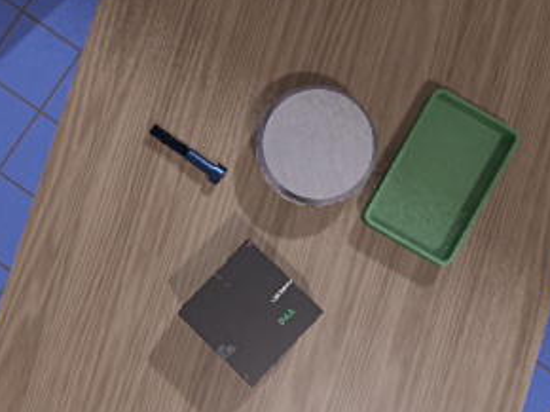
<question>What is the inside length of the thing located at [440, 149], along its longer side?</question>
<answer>10.6 centimetres</answer>
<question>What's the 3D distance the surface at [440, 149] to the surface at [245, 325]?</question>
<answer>19.6 centimetres</answer>
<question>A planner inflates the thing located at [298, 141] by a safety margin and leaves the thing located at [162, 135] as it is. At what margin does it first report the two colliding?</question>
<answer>2.3 centimetres</answer>
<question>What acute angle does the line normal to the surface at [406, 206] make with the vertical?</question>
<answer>0°</answer>
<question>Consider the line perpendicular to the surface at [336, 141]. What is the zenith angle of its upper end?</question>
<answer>0°</answer>
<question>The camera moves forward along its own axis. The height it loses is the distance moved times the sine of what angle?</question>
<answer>86°</answer>
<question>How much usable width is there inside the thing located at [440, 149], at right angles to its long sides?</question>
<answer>6.5 centimetres</answer>
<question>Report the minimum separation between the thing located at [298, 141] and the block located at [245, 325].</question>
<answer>3.9 centimetres</answer>
